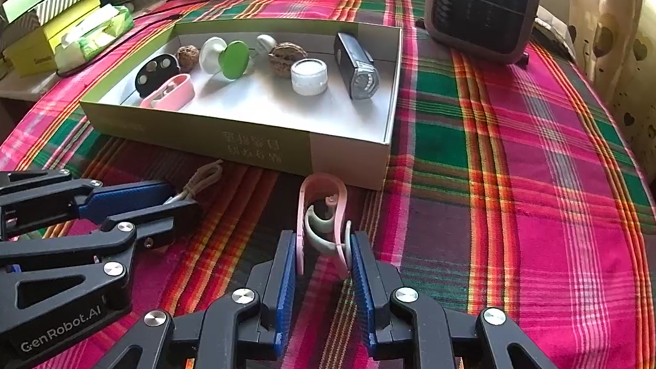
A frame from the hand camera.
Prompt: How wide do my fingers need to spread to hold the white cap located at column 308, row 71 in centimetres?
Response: 2.6 cm

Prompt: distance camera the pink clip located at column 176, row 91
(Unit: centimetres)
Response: 20.0 cm

